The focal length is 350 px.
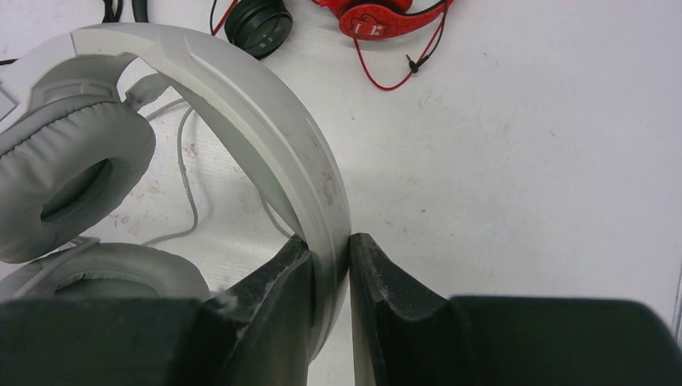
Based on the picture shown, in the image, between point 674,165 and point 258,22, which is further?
point 674,165

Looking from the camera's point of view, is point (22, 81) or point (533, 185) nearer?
point (22, 81)

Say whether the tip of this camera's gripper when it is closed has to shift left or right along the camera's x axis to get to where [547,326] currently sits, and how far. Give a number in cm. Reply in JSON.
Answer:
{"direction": "right", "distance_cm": 2.2}

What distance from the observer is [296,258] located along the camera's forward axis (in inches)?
4.14

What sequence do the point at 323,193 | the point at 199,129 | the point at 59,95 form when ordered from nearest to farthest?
the point at 323,193 → the point at 59,95 → the point at 199,129

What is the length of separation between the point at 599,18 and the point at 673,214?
0.813ft

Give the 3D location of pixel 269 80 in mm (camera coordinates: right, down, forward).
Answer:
(-25, -40, 126)

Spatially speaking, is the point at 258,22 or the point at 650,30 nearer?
the point at 258,22

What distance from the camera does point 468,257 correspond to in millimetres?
398

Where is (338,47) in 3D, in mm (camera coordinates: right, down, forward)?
(1, -167, 401)

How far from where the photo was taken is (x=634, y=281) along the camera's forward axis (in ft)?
1.32

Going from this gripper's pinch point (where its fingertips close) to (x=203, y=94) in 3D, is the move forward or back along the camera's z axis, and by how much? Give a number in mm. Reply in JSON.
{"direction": "back", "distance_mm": 40}

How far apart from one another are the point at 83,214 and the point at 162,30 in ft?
0.38

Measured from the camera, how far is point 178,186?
391 millimetres

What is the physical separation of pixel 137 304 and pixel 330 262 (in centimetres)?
9.4

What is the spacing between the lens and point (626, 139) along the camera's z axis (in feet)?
1.34

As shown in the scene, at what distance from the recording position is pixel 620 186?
406 millimetres

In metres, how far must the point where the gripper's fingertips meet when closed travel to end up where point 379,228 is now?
0.25

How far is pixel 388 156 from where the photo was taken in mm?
399

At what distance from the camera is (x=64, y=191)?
6.44 inches

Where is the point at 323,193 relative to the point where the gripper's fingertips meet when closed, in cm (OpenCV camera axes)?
(-0.2, -1.8, -2.7)

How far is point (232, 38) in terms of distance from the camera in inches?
13.67

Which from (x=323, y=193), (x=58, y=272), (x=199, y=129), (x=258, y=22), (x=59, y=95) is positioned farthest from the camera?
(x=199, y=129)

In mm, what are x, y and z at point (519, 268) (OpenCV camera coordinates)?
(209, 87, 399)

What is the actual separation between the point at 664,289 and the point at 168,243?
57.5cm

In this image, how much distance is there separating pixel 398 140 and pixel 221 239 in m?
0.23

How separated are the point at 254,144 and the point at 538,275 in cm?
40.2
